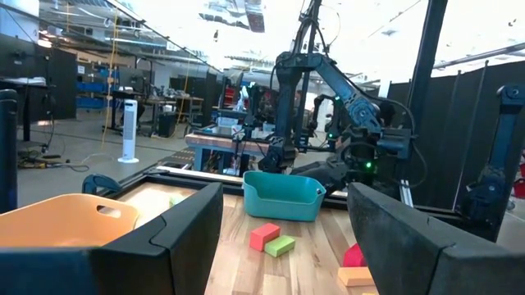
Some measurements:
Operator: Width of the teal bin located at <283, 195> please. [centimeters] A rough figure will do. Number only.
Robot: 18
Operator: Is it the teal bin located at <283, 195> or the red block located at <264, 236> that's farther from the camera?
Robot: teal bin
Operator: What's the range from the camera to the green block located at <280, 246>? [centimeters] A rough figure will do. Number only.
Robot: 49
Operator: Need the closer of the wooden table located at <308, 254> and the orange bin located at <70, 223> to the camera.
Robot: orange bin
